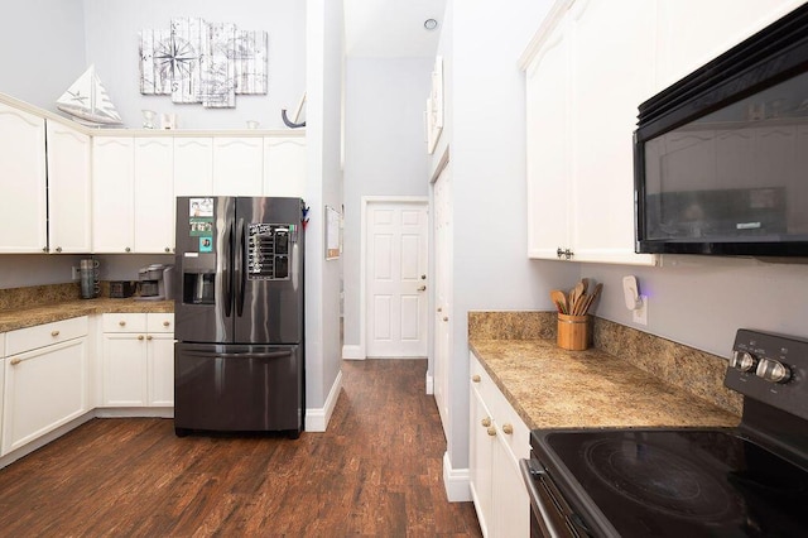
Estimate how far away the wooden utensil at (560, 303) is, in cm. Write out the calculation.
Opposite edges: (556, 289), (565, 314)
Real size ≈ 12.9 cm
Size in the image = √((565 - 556)² + (314 - 289)²) = 27 px
Focal length ≈ 380 px
Depth = focal length × real size / size in the image = 380 × 12.9 / 27 = 181.6 cm
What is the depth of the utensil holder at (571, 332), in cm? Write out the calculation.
Opposite edges: (573, 315), (573, 351)
Real size ≈ 16.7 cm
Size in the image = 351 - 315 = 36 px
Depth = focal length × real size / size in the image = 380 × 16.7 / 36 = 176.3 cm
